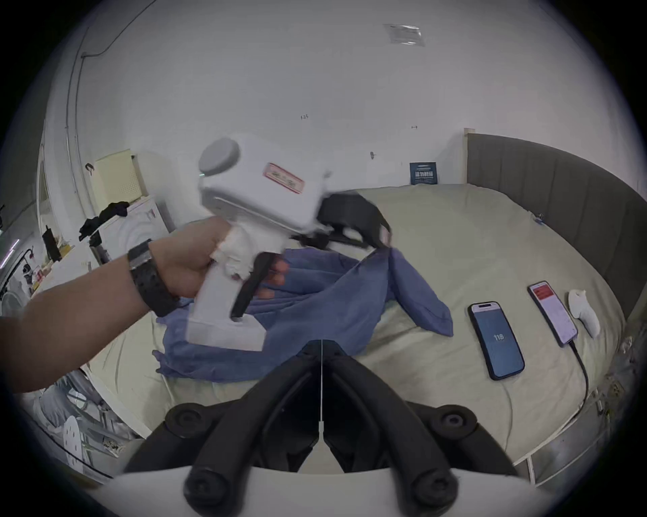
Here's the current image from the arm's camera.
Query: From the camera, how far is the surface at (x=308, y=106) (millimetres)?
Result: 824 mm, roughly.
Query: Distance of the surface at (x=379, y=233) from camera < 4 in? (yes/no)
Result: no
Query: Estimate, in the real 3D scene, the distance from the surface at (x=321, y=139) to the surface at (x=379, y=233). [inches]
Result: Looks like 37.0 in.
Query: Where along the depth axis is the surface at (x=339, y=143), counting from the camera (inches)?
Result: I'd say 36.7 in.
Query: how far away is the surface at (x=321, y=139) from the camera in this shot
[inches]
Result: It's about 36.4 in away.
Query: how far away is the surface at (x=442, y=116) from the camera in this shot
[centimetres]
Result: Close to 75.9 cm.
